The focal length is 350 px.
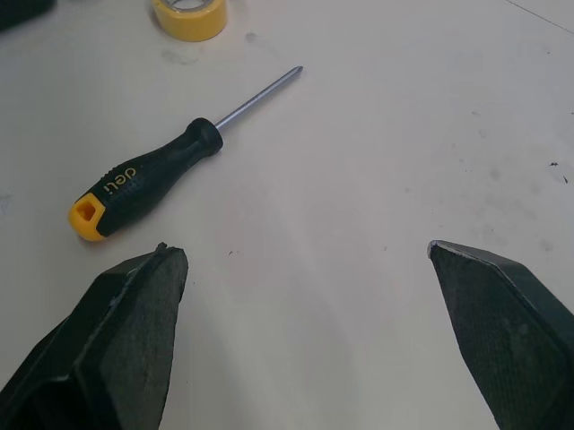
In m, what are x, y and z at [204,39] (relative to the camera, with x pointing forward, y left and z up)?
(0.218, 0.053, 0.110)

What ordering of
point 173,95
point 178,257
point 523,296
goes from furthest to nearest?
point 173,95 > point 178,257 > point 523,296

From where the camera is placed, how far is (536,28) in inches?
9.64

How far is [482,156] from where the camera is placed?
8.10 inches

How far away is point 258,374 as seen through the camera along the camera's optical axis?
15.5 centimetres

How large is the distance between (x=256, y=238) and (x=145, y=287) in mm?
107

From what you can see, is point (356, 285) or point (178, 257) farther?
point (356, 285)

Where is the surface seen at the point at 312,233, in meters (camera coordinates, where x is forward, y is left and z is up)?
(0.180, -0.012, -0.009)

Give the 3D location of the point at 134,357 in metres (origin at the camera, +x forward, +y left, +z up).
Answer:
(0.064, 0.028, -0.026)

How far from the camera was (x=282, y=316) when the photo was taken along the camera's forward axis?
164mm

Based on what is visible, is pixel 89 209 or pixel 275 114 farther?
pixel 275 114

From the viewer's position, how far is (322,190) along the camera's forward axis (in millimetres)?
189

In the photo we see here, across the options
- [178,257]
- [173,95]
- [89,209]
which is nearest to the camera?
[178,257]

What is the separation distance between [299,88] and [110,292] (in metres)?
0.176

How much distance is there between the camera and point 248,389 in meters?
0.152

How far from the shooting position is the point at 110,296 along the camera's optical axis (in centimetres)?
6.5

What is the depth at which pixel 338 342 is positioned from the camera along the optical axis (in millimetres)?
161

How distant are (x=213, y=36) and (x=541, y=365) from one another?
0.230 meters

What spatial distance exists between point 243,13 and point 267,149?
0.338 feet

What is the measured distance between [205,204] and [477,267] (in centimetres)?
13.6

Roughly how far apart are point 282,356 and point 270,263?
4.3 cm

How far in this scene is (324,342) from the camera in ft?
0.528
